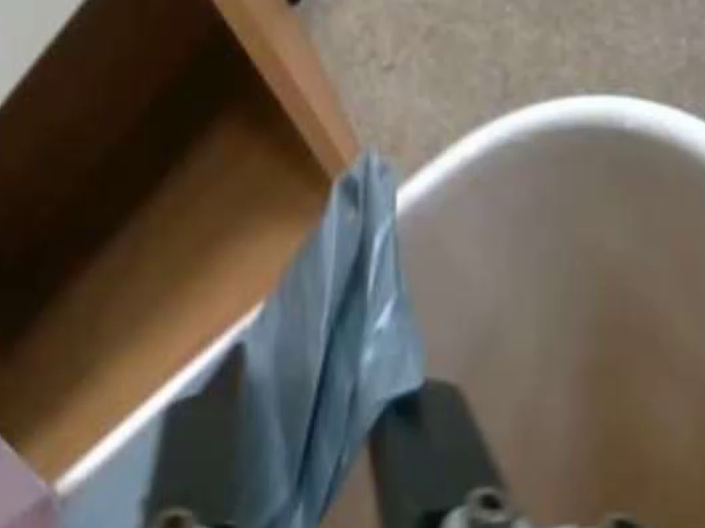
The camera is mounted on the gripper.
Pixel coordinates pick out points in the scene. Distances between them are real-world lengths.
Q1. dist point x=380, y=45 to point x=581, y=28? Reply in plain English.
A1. Best guess: 18 centimeters.

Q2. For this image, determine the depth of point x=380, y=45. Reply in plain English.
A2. Approximately 64 centimeters.

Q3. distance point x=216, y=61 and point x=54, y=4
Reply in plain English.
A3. Estimated: 33 centimeters.

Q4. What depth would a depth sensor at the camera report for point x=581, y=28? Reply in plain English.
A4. Somewhere near 53 centimeters.

